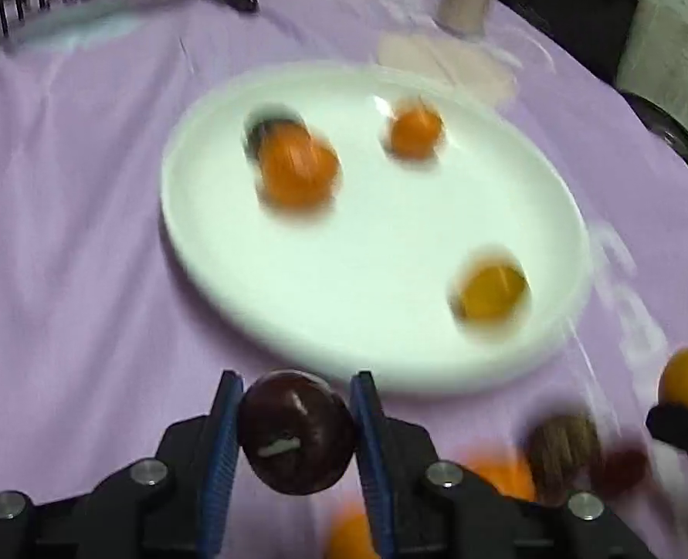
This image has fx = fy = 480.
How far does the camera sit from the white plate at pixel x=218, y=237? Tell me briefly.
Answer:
0.245 metres.
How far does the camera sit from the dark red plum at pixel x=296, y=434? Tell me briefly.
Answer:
0.105 metres.
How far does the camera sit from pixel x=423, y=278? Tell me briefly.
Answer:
0.261 metres.
